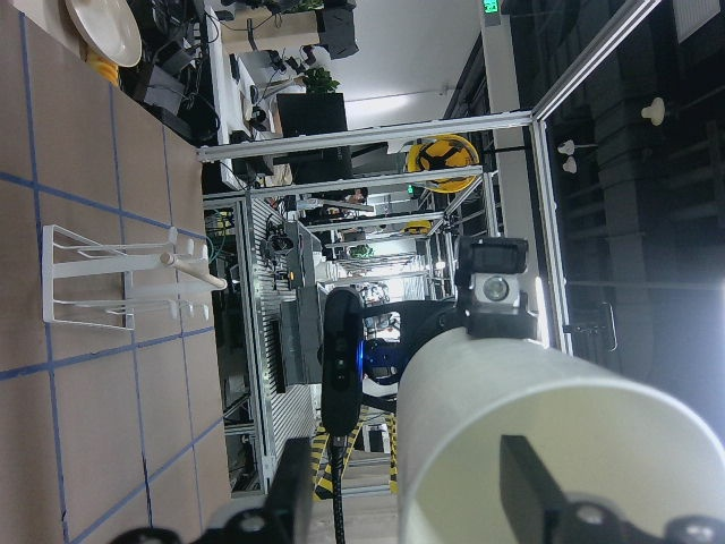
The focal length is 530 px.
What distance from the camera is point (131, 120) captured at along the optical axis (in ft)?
3.333

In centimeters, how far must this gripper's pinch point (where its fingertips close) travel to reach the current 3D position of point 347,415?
16.1

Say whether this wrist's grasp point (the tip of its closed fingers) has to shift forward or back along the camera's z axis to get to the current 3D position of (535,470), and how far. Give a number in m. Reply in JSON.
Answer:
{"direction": "back", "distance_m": 0.030}

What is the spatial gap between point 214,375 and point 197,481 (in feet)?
0.904

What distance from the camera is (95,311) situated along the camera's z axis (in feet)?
2.663

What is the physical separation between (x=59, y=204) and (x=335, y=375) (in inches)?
24.47

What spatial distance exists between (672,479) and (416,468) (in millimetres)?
89

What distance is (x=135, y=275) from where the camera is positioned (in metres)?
0.944

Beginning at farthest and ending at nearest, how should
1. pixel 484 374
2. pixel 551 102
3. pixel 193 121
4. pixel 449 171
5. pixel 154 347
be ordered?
pixel 449 171, pixel 193 121, pixel 551 102, pixel 154 347, pixel 484 374

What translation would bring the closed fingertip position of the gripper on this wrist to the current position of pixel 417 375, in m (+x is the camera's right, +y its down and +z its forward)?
(0.008, -0.017, 0.049)

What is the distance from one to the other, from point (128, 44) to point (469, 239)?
42.50 inches

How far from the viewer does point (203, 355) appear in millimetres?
1279

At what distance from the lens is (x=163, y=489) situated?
0.984 m

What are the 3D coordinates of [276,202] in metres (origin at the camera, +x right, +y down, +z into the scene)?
(-0.422, -0.342, 2.499)

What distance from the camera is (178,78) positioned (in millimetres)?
1244

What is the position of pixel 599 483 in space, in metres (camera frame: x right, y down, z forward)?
(0.081, 0.073, 0.182)

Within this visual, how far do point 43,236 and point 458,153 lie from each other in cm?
157.7

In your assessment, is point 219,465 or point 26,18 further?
point 219,465

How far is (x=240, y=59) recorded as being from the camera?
7.906 feet

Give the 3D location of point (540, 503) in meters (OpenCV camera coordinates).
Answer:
(0.039, 0.051, 0.117)

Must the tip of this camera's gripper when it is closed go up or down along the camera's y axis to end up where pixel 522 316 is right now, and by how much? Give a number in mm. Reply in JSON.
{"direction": "up", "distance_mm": 41}

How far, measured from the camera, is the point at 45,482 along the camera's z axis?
25.73 inches

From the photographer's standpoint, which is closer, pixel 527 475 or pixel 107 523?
pixel 527 475

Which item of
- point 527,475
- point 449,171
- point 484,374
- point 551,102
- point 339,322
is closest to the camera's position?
point 527,475

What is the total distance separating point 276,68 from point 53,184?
6.263 ft

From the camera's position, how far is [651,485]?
0.170 metres

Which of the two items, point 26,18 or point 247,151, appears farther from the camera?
point 247,151
